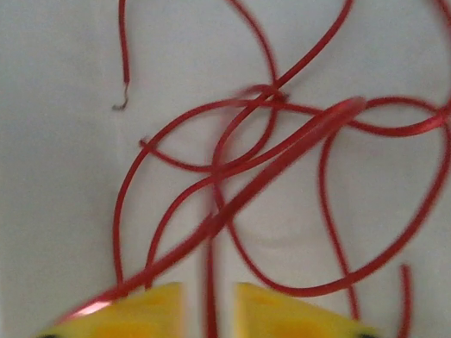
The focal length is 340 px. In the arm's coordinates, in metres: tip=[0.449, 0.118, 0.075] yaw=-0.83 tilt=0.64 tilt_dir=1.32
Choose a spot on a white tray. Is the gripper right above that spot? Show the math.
White tray: pixel (42, 65)
Where the gripper would land: (258, 262)
Error right in the image ~ -0.082 m
Error up in the image ~ 0.085 m
Image right, in the arm's axes = (cos(yaw), sin(yaw)) = (cos(-0.83), sin(-0.83)) = (0.675, -0.738)
Image up, in the arm's axes = (-sin(yaw), cos(yaw)) = (0.738, 0.675)
Move = error right * image right + error up * image up = -0.082 * (0.675, -0.738) + 0.085 * (0.738, 0.675) = (0.007, 0.118) m
Target = tip + move = (0.449, 0.118) + (0.007, 0.118) = (0.456, 0.236) m
Length of the move = sqrt(0.007**2 + 0.118**2) = 0.118 m
Lined up (within 0.02 m)? 0.118 >= 0.02, so no
